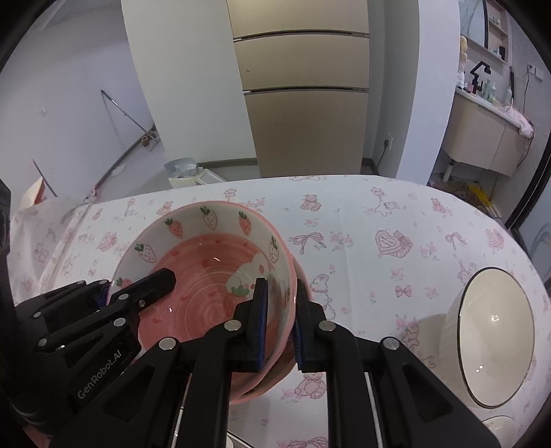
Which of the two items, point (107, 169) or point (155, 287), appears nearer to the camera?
point (155, 287)

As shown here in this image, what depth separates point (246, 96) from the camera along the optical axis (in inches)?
29.46

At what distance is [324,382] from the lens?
0.130 m

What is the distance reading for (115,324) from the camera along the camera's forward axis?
7.0 cm

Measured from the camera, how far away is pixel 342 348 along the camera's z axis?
64 mm

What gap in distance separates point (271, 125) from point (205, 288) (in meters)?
0.864

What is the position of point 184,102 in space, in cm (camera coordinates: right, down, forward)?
(-65.3, -92.8, 122.6)

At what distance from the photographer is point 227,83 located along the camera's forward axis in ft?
3.659

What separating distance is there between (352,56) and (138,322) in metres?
0.928

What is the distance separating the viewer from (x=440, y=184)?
1.288m

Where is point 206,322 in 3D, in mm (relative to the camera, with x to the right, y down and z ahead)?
(-51, 68, 140)

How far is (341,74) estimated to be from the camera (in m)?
0.630

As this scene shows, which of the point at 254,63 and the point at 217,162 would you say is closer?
the point at 254,63

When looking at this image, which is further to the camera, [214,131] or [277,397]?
[214,131]

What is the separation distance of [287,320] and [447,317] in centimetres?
17.7

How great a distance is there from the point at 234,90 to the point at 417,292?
4.778 feet

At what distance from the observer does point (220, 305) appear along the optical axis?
0.147m
